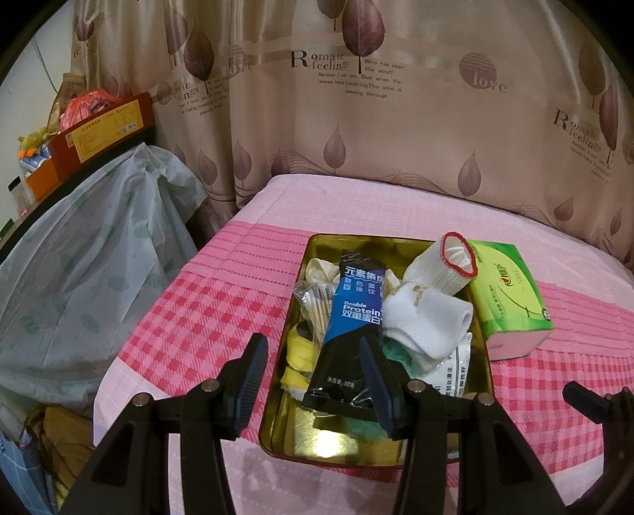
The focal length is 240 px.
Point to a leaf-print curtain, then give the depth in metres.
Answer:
[396,119], 0.376 metres

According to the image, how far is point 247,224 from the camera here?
403 millimetres

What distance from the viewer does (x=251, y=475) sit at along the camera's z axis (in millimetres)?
144

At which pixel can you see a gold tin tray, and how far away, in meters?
(295, 440), 0.165 meters

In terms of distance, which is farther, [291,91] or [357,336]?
[291,91]

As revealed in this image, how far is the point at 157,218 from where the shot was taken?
1.954ft

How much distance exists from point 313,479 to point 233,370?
0.466 feet

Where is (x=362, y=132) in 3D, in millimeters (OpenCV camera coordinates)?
(101, -280, 421)

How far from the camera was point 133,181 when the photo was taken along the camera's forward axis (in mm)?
515

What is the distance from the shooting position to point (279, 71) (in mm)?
378

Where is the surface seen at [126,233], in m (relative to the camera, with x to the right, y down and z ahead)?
(-0.530, -0.112, 0.539)

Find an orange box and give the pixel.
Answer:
[103,131]

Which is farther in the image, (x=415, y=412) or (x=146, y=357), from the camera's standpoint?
(x=146, y=357)

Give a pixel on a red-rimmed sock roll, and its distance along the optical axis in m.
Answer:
(448, 262), 0.200 m

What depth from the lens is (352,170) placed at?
0.492m

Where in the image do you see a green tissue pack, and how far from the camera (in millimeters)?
[511, 301], 173 millimeters

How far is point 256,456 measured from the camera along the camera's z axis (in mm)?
158

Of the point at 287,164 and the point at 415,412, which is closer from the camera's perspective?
the point at 415,412

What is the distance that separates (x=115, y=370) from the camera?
0.686 ft

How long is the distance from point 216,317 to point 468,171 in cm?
51.3

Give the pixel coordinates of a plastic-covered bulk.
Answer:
(91,277)

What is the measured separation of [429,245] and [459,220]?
0.183m

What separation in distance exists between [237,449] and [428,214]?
0.441 metres
